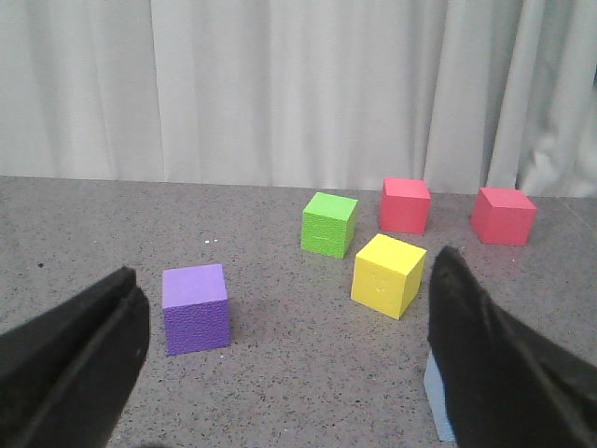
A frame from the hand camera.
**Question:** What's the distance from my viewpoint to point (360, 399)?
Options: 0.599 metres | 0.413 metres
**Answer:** 0.413 metres

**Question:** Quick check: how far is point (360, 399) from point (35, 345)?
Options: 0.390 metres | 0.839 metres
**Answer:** 0.390 metres

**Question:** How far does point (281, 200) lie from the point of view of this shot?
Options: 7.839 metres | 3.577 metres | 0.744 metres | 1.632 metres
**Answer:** 0.744 metres

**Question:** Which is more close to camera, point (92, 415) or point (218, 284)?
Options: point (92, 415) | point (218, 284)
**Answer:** point (92, 415)

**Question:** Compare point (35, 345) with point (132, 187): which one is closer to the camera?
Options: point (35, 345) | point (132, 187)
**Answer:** point (35, 345)

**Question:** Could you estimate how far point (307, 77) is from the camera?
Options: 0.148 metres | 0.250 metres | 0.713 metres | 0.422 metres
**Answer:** 0.713 metres

